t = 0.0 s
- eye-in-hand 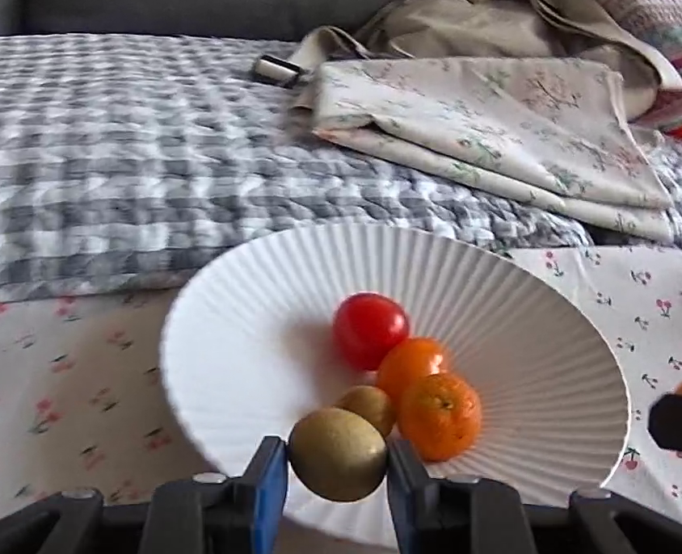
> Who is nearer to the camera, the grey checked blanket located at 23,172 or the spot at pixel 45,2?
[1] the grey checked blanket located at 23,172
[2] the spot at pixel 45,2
1
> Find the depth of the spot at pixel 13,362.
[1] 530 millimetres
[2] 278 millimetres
2
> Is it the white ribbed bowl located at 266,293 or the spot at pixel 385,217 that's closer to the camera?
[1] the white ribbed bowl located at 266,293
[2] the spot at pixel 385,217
1
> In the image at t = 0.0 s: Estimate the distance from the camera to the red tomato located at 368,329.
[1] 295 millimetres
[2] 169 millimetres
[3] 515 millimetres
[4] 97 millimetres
1
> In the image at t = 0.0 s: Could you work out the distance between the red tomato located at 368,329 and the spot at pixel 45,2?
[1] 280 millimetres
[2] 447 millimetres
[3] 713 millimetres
3
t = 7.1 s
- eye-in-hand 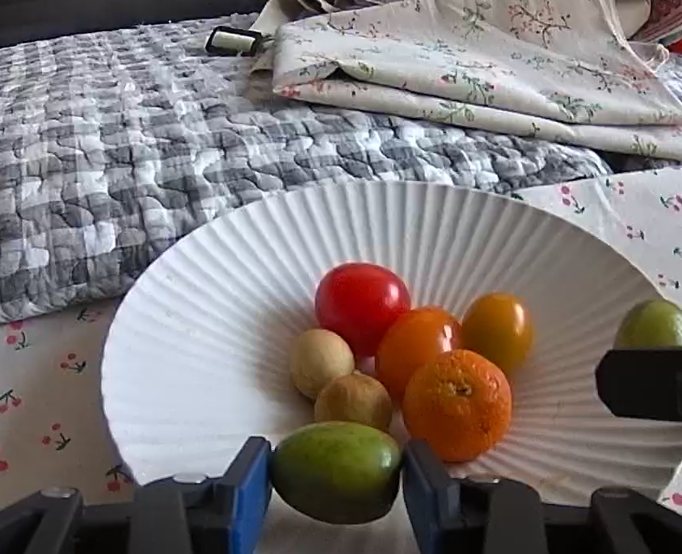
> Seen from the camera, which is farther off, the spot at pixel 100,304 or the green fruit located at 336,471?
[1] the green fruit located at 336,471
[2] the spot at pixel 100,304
2
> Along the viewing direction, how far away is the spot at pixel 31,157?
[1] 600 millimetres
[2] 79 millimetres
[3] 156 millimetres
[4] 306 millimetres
4
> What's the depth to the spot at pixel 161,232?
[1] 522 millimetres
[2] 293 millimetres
2
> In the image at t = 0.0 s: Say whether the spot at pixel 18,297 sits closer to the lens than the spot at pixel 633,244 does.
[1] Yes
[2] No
1
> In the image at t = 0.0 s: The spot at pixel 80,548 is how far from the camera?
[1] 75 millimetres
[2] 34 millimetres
1
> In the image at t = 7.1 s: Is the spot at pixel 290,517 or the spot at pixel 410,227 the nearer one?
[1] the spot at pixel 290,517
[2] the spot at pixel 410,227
1
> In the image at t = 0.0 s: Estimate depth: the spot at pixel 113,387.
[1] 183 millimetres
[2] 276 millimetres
2
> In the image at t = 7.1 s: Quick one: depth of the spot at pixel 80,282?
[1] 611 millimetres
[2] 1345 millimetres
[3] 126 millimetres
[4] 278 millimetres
4
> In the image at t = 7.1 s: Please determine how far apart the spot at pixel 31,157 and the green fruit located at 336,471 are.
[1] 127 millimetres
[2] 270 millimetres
2
